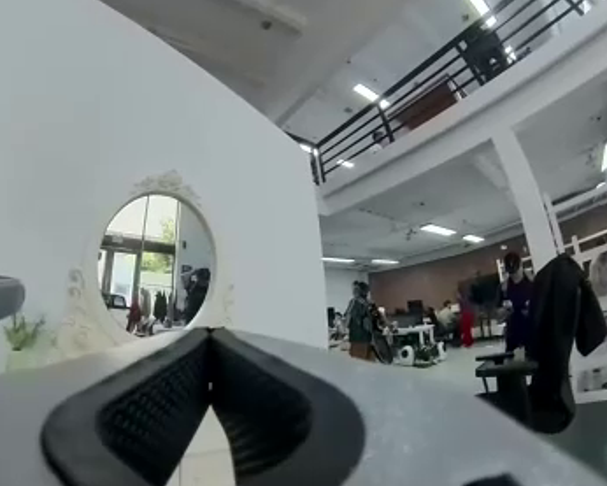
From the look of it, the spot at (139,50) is 3.2 ft from the camera.
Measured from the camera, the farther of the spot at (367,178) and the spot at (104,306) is the spot at (367,178).
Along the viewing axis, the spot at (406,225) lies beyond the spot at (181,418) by 17.4 ft.
